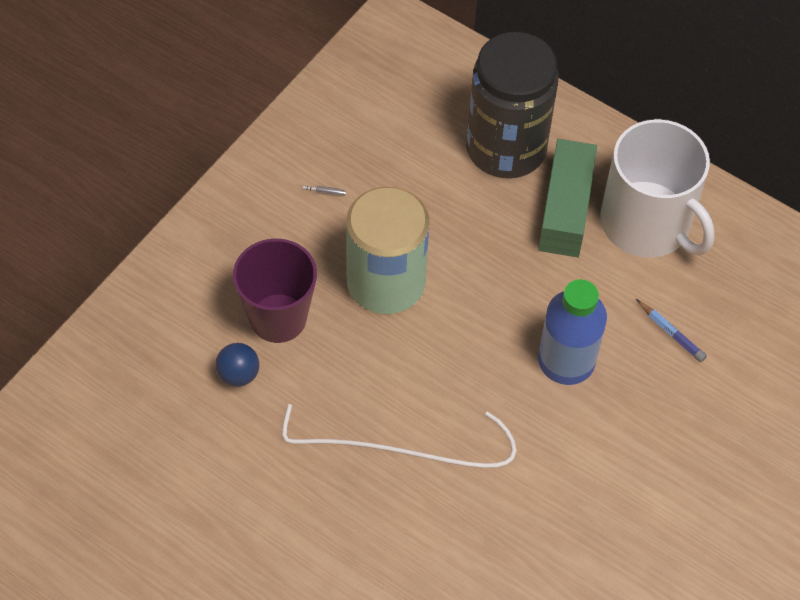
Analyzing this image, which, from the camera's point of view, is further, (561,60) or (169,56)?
(169,56)

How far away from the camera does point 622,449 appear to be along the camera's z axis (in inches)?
60.30

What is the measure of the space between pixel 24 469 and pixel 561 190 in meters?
0.556

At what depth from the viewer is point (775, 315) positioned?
1606 mm

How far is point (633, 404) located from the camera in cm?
155.5

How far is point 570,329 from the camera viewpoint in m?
1.489

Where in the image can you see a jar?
(511, 104)

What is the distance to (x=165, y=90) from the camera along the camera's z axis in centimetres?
273.8

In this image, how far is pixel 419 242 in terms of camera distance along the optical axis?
1.511 meters

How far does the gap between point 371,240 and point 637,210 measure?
254 millimetres

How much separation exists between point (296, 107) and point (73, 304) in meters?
0.923

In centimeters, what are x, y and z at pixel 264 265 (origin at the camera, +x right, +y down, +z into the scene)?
(-12.4, -3.1, 156.4)

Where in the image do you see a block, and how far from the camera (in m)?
(568, 198), 1.617 m

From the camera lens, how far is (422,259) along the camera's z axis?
154.2 centimetres

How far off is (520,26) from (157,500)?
86.0 centimetres

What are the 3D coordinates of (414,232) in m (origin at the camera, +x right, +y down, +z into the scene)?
(0.013, -0.060, 1.513)

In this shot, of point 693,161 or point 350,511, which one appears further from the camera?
point 693,161

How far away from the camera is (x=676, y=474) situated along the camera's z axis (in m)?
1.520

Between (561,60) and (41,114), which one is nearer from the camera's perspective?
(561,60)
